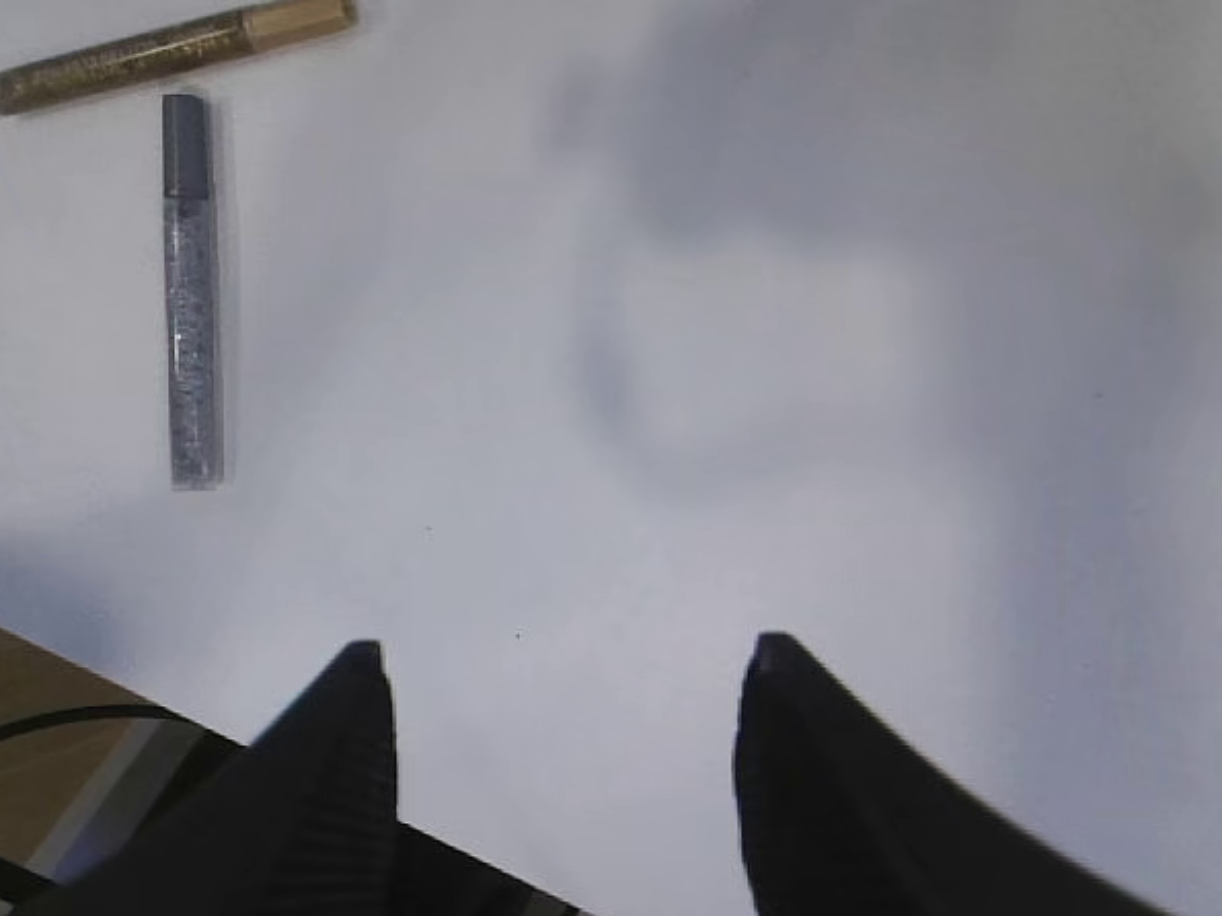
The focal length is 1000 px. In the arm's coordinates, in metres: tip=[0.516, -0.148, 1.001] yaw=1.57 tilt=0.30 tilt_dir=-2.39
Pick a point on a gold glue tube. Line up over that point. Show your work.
Gold glue tube: pixel (79, 66)
Going straight down, the gripper lands at: (681, 400)
Error right in the image ≈ -0.199 m
Error up in the image ≈ 0.106 m
Image right, in the arm's axes = (cos(yaw), sin(yaw)) = (cos(1.57), sin(1.57)) = (0.001, 1.000)
Image up, in the arm's axes = (-sin(yaw), cos(yaw)) = (-1.000, 0.001)
Move = error right × image right + error up × image up = -0.199 × (0.001, 1.000) + 0.106 × (-1.000, 0.001) = (-0.106, -0.199) m
Goal = tip + move = (0.516, -0.148) + (-0.106, -0.199) = (0.410, -0.347) m
Distance to move = √((-0.106)² + (-0.199)²) = 0.225 m
Lined up before moving (within 0.02 m)? 0.225 ≥ 0.02, so no
